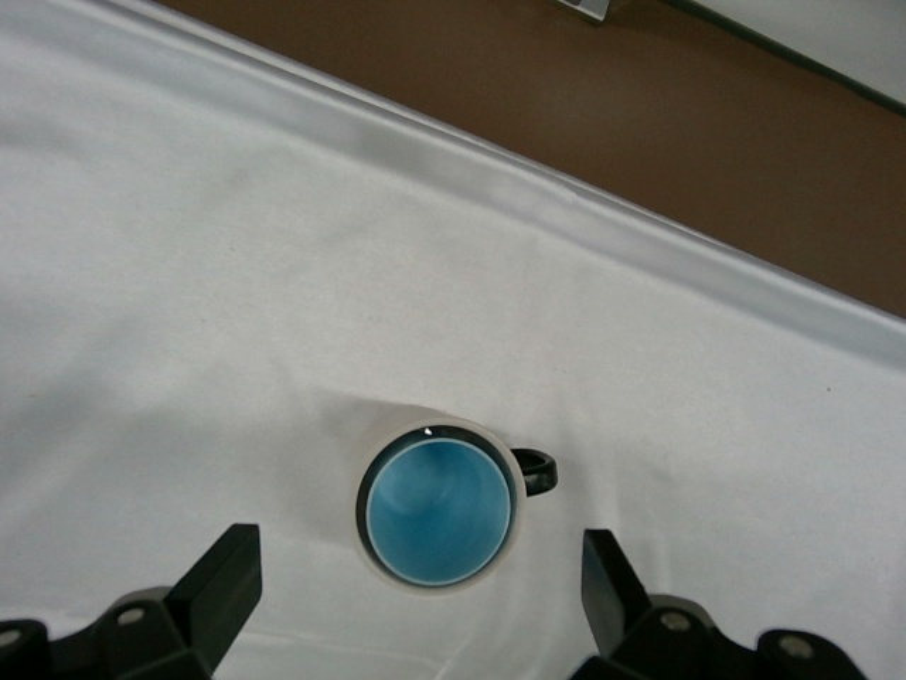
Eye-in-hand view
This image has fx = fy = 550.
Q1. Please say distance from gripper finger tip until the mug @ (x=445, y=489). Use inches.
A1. 7.4 inches

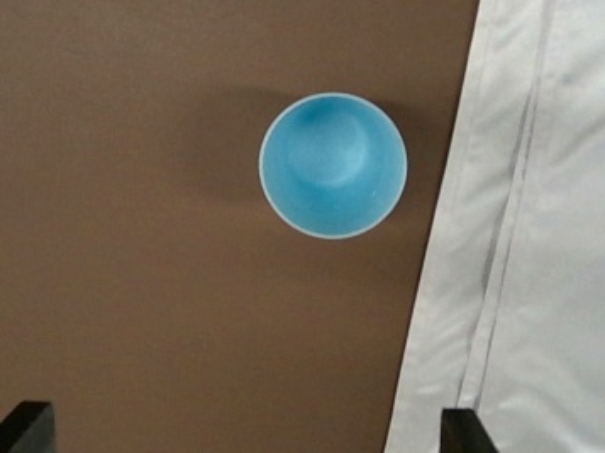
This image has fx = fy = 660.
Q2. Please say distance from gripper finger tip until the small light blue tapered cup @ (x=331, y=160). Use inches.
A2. 10.7 inches

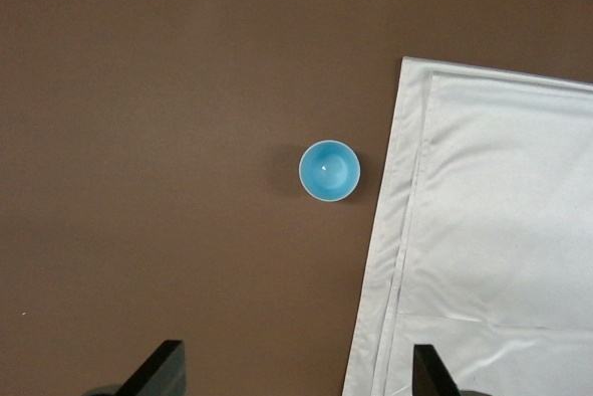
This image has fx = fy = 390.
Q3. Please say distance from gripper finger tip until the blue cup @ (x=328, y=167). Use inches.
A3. 16.7 inches

